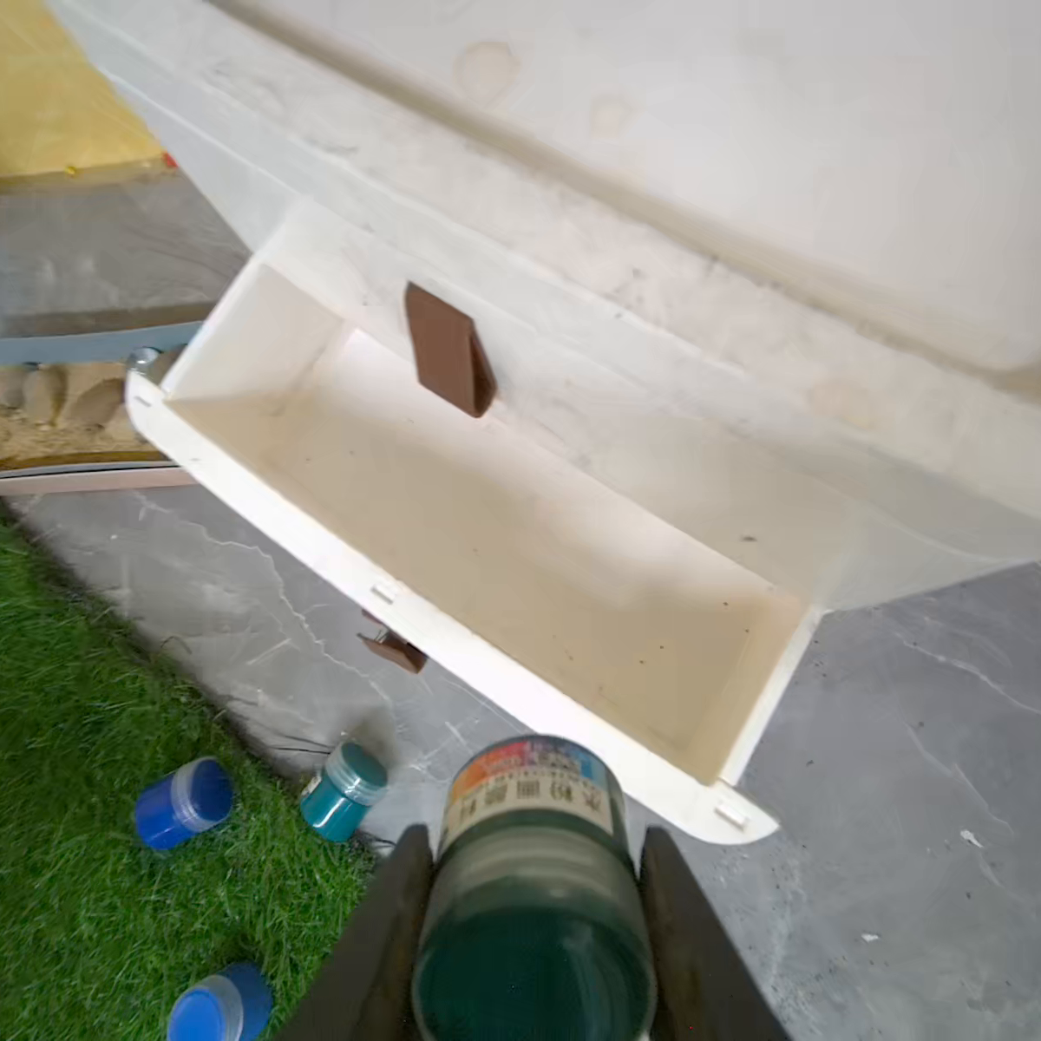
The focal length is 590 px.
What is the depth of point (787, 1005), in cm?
28.6
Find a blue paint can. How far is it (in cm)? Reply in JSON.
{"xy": [186, 804], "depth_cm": 30.3}
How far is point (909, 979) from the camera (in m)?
0.284
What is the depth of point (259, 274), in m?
0.246
